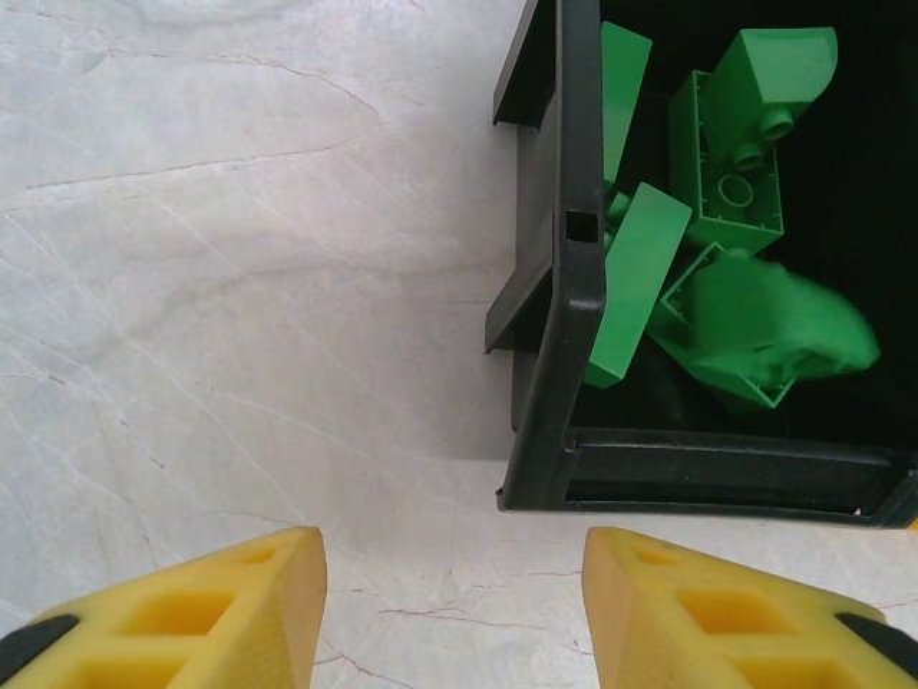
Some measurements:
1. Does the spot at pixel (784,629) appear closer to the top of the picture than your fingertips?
No.
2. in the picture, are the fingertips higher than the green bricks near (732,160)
No.
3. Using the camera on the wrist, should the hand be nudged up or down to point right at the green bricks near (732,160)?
up
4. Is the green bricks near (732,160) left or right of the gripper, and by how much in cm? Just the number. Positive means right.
9.5
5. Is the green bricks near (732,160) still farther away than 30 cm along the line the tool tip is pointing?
No.
